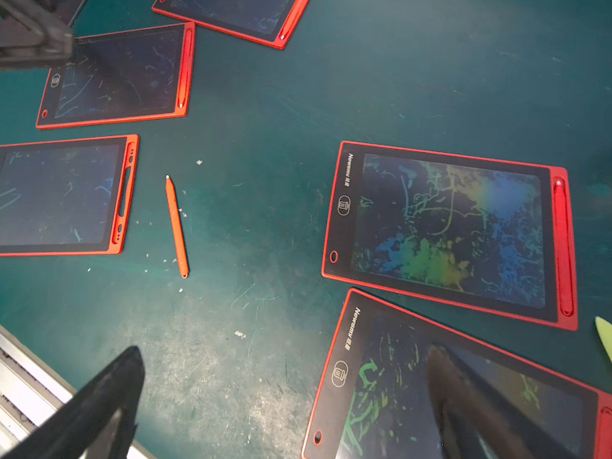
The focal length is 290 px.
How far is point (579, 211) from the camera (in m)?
0.284
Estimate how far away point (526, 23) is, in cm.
35.1
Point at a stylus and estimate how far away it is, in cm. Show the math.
Pixel: (171, 188)
Edge pixels: (168, 175), (185, 277)
Apparent size = sqrt((185 - 168)**2 + (277 - 175)**2) = 103 px
True size ~ 12.0 cm
Depth = focal length * true size / apparent size = 290 * 12.0 / 103 = 33.8 cm
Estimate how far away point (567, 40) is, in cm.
33.7
